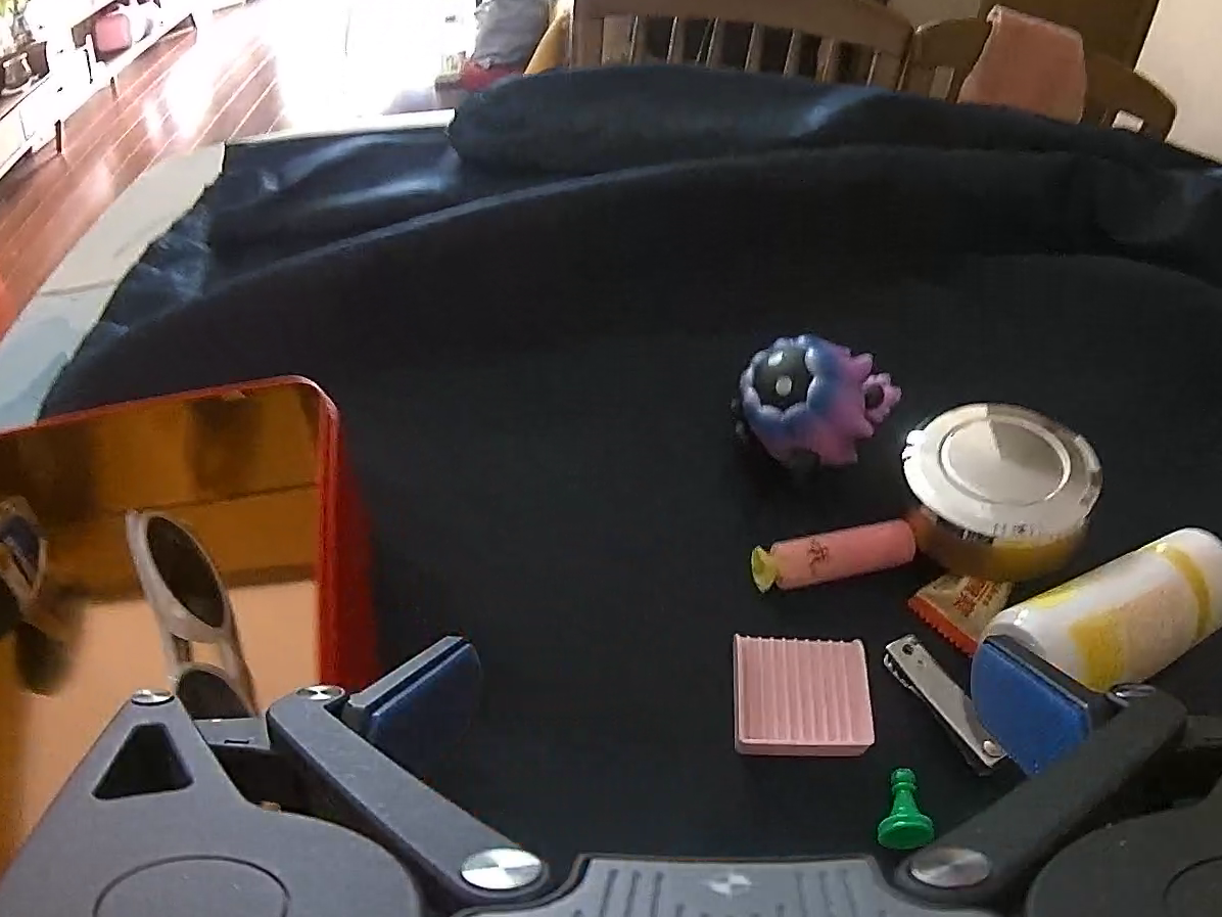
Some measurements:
(1) Which way should the camera pan to push the silver lid out of the frame as quickly as possible: right or left?
Solution: Left.
(2) With the camera turned upside down around its lens axis, which side of the purple toy would the silver lid be on, right or left?
Solution: Left.
(3) Suppose the pink tube gets bumped rightward in the photo. Does that move it toward the centre?
Solution: No.
(4) Starting from the middle of the photo, should the arm slide right or left to touch the purple toy?
Solution: Right.
(5) If the pink tube slid sideways at a constant speed, which way, right or left, would get it out of the photo later?
Solution: Left.
